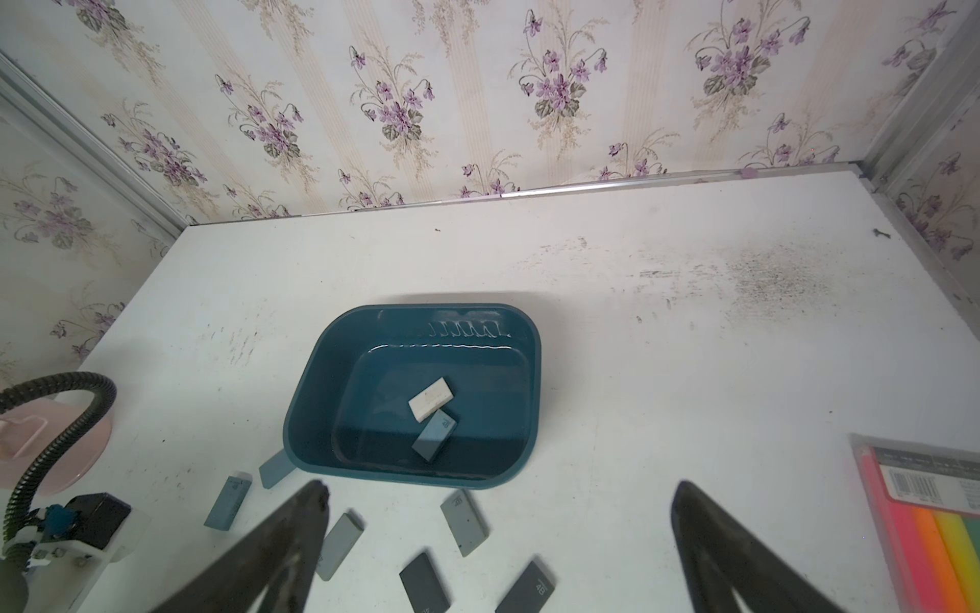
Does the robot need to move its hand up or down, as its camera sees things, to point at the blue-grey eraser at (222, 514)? Down.
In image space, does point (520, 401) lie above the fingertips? Yes.
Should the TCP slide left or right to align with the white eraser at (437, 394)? Left.
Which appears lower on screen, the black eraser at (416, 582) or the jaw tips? The black eraser at (416, 582).
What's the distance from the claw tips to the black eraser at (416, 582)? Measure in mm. 267 millimetres.
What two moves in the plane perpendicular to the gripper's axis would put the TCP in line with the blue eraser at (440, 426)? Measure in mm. 57 millimetres to the left, then 177 millimetres down.
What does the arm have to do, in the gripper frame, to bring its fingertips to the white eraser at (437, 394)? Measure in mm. 64 millimetres to the left, then 162 millimetres down, then 233 millimetres forward.
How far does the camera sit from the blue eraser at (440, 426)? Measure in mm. 357 millimetres.
